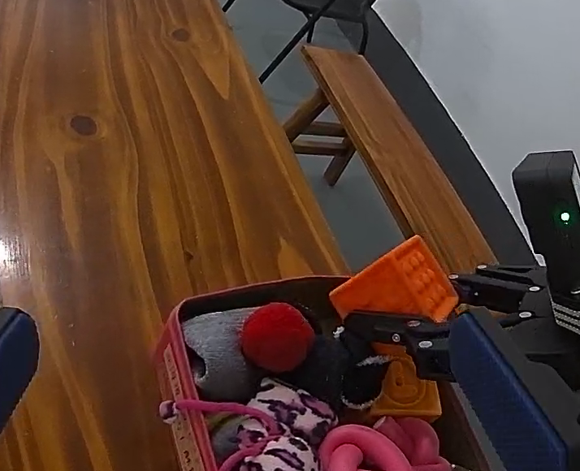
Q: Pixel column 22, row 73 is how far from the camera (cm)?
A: Around 42 cm.
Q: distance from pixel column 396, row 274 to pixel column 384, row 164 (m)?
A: Around 0.88 m.
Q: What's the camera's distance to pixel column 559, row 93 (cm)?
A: Somewhere near 144 cm.
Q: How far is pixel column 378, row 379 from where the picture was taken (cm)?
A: Maybe 29 cm.
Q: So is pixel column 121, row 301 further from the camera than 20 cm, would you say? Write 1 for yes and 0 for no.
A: 1
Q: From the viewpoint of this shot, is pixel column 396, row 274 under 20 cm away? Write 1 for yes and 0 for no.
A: 0
